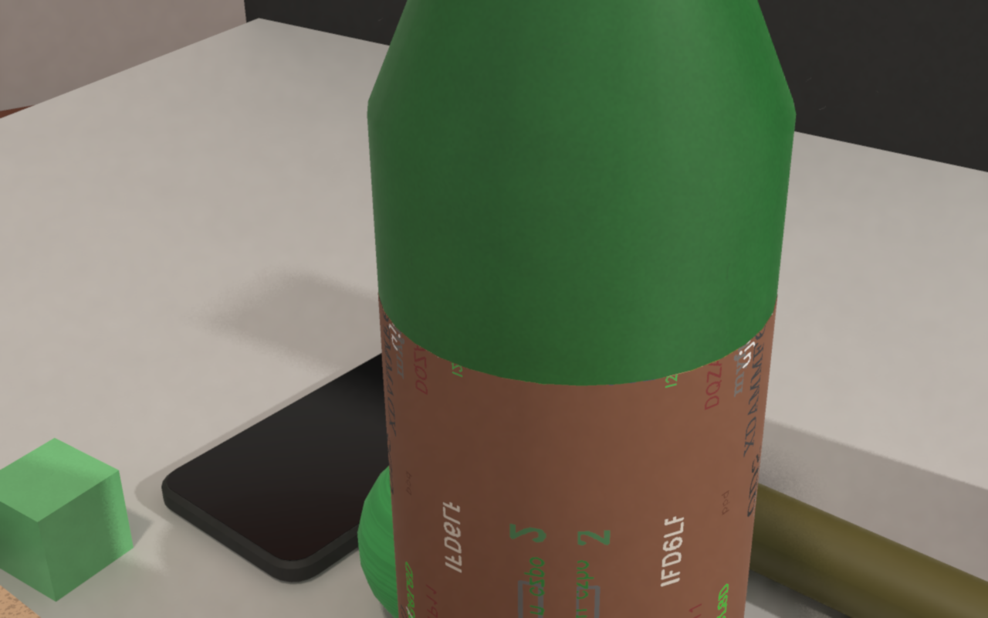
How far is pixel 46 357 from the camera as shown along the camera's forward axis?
1.713ft

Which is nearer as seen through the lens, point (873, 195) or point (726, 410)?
point (726, 410)

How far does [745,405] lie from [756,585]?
0.175 m

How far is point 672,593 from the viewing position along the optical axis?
0.252 m

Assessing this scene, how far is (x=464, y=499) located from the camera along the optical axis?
24.5 centimetres

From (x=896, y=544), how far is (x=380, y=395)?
188mm

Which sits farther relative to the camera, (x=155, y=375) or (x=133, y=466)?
(x=155, y=375)

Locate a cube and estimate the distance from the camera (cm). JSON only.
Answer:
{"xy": [60, 518], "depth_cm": 39.3}

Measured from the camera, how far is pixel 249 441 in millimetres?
457

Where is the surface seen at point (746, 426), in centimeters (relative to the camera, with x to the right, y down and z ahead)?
(4.7, 2.2, 24.7)

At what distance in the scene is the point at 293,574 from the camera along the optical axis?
403 millimetres

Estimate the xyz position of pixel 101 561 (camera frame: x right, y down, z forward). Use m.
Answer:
(-0.121, 0.078, 0.412)

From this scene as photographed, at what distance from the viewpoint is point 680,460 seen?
237mm

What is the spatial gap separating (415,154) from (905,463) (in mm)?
292

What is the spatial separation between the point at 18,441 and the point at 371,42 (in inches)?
17.39

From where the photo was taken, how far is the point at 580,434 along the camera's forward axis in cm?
22.9

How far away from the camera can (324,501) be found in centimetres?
42.7

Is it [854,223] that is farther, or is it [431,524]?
[854,223]
